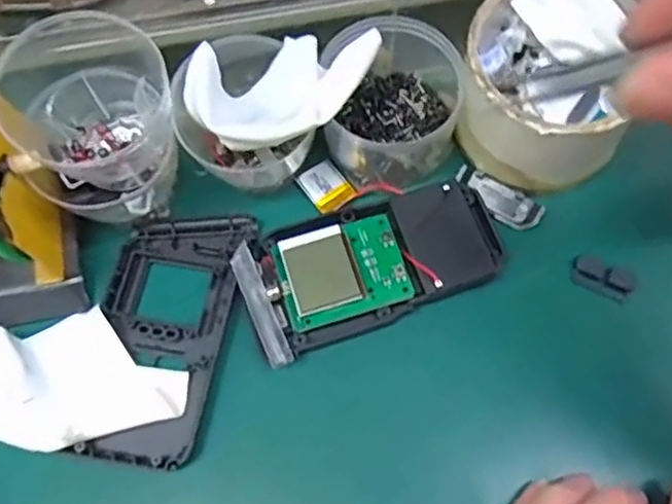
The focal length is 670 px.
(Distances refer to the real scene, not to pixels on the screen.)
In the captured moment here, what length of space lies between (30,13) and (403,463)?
0.855 feet

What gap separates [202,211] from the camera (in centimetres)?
32.5

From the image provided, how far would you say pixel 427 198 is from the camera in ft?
1.021

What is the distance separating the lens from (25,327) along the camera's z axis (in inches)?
12.15

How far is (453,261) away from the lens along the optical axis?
29.8 cm

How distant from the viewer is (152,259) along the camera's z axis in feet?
1.038

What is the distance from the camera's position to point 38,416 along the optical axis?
0.280 m

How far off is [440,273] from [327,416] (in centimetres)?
8.8

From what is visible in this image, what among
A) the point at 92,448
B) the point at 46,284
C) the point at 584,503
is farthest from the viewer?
the point at 46,284

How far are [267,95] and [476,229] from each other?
0.112 metres

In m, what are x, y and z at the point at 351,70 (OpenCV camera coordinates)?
(0.007, -0.077, 0.292)

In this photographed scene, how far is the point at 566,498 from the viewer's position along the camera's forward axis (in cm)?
23.8

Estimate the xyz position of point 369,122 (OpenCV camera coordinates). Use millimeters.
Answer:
(17, -63, 332)

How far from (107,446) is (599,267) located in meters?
0.230

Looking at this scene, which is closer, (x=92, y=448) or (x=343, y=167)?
(x=92, y=448)

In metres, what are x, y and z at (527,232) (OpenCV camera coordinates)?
(0.092, -0.009, 0.317)

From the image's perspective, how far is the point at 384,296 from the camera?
29.5 centimetres

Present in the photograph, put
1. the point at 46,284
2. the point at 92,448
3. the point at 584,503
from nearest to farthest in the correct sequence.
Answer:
the point at 584,503 < the point at 92,448 < the point at 46,284

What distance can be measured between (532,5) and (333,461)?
0.225 m

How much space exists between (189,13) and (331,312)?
14.3 centimetres

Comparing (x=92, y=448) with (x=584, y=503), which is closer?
(x=584, y=503)

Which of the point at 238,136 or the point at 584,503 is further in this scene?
the point at 238,136

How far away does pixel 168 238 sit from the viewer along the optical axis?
31.9 centimetres
